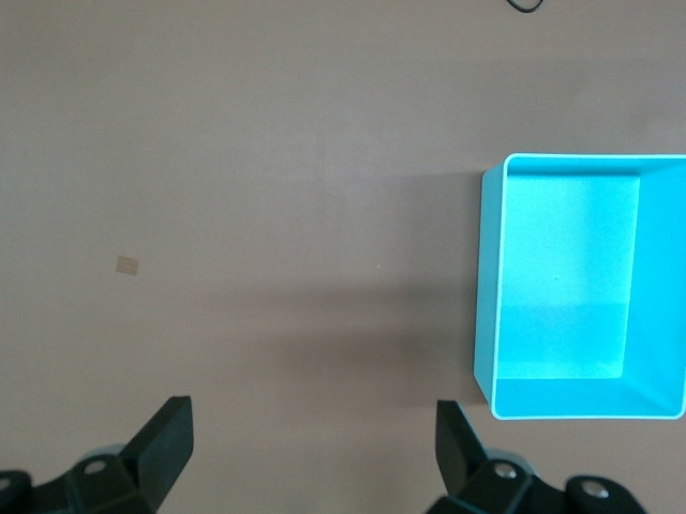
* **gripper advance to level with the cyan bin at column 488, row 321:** 0.36 m
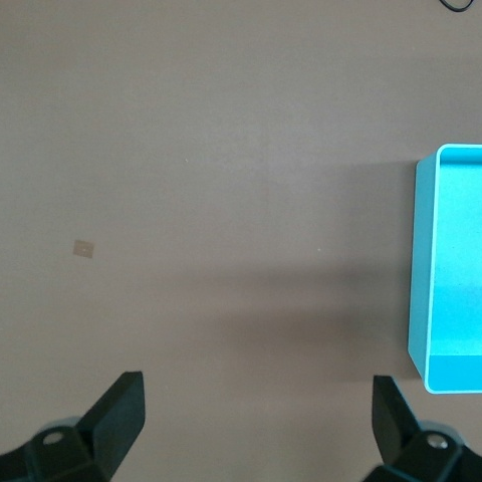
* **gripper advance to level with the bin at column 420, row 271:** 0.38 m
